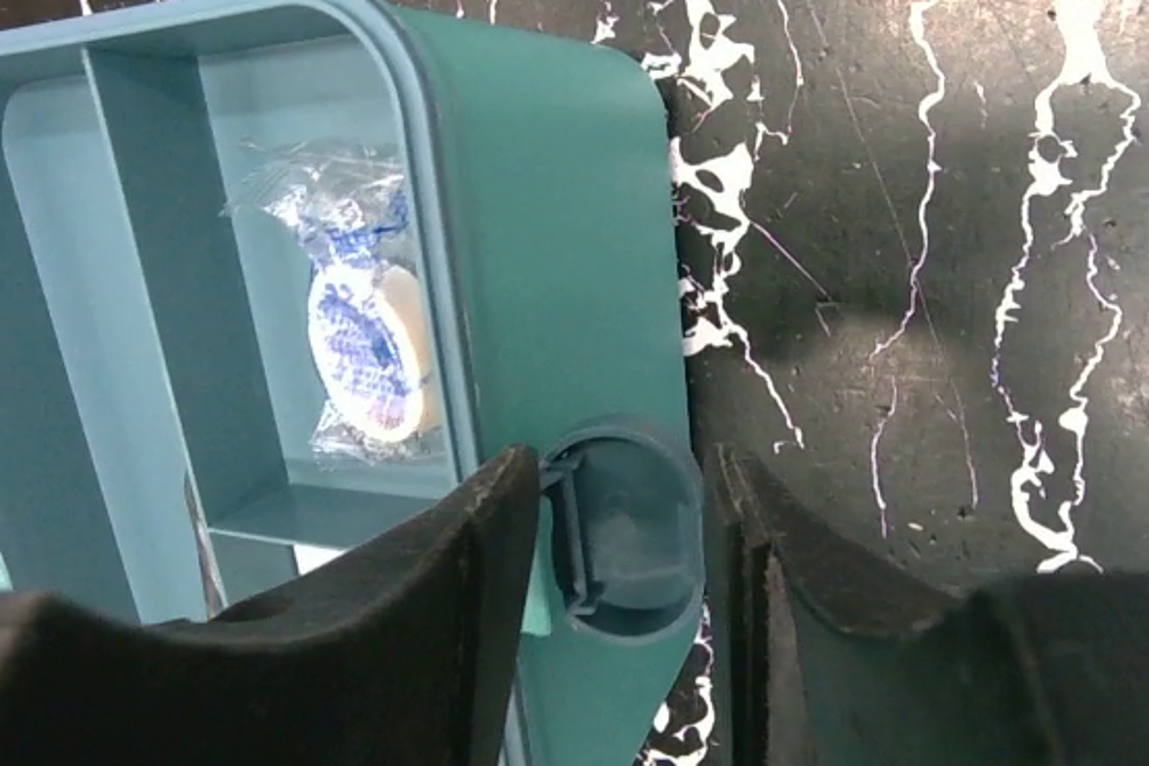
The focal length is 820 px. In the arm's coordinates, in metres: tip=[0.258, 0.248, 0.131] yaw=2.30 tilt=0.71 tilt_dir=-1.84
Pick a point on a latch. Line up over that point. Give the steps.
Latch: pixel (622, 555)
Spot straight below the gripper: (784, 319)
Offset right in the image ≈ -0.010 m
Offset up in the image ≈ -0.034 m
Image right, in the arm's axes = (cos(yaw), sin(yaw)) = (cos(2.30), sin(2.30)) = (-0.666, 0.746)
Image up, in the arm's axes = (-sin(yaw), cos(yaw)) = (-0.746, -0.666)
Move = offset right × image right + offset up × image up = -0.010 × (-0.666, 0.746) + (-0.034) × (-0.746, -0.666) = (0.032, 0.015) m
New position = tip + move = (0.258, 0.248) + (0.032, 0.015) = (0.290, 0.263) m
Length of the move = √(0.032² + 0.015²) = 0.035 m
Lined up to begin with (within 0.02 m)? 0.035 ≥ 0.02, so no
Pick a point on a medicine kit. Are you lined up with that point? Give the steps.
Medicine kit: pixel (549, 276)
Spot straight below the gripper: (784, 319)
Offset right in the image ≈ -0.032 m
Offset up in the image ≈ 0.026 m
Image right, in the arm's axes = (cos(yaw), sin(yaw)) = (cos(2.30), sin(2.30)) = (-0.666, 0.746)
Image up, in the arm's axes = (-sin(yaw), cos(yaw)) = (-0.746, -0.666)
Move = offset right × image right + offset up × image up = -0.032 × (-0.666, 0.746) + 0.026 × (-0.746, -0.666) = (0.002, -0.041) m
New position = tip + move = (0.258, 0.248) + (0.002, -0.041) = (0.260, 0.207) m
Length of the move = √(0.002² + (-0.041)²) = 0.041 m
Lined up (within 0.02 m)? 0.041 ≥ 0.02, so no
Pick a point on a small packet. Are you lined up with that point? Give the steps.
Small packet: pixel (369, 328)
Spot straight below the gripper: (784, 319)
Offset right in the image ≈ -0.049 m
Offset up in the image ≈ 0.020 m
Image right, in the arm's axes = (cos(yaw), sin(yaw)) = (cos(2.30), sin(2.30)) = (-0.666, 0.746)
Image up, in the arm's axes = (-sin(yaw), cos(yaw)) = (-0.746, -0.666)
Move = offset right × image right + offset up × image up = -0.049 × (-0.666, 0.746) + 0.020 × (-0.746, -0.666) = (0.018, -0.050) m
New position = tip + move = (0.258, 0.248) + (0.018, -0.050) = (0.276, 0.198) m
Length of the move = √(0.018² + (-0.050)²) = 0.053 m
Lined up (within 0.02 m)? 0.053 ≥ 0.02, so no
